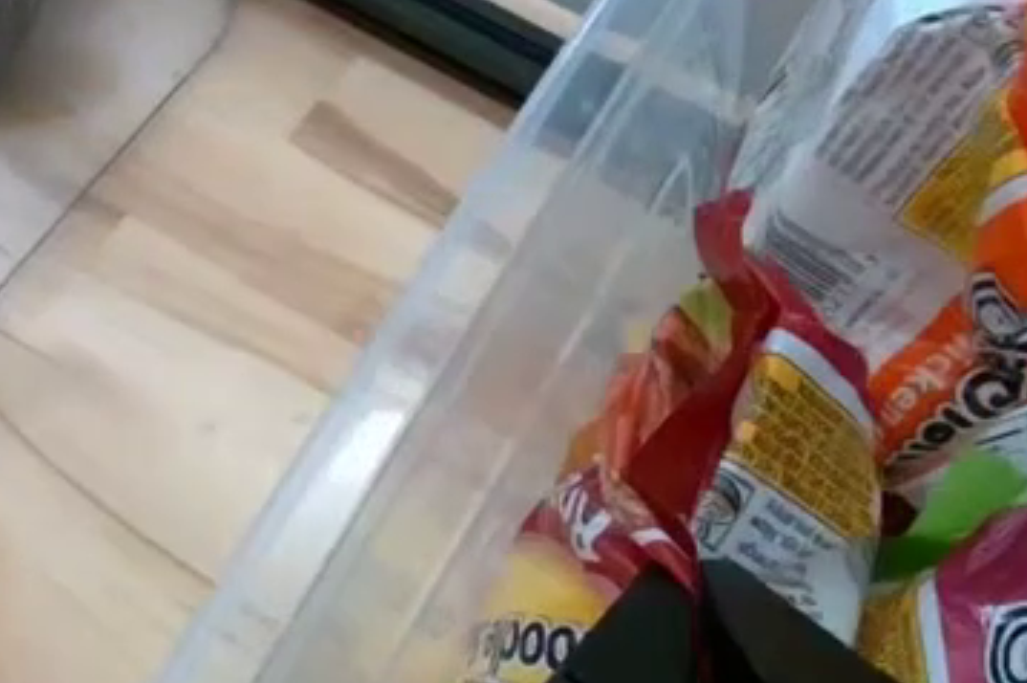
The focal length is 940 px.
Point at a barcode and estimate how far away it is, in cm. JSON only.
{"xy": [824, 271], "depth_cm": 12.9}
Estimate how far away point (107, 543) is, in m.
0.259
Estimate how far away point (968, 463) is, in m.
0.125
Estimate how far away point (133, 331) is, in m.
0.278
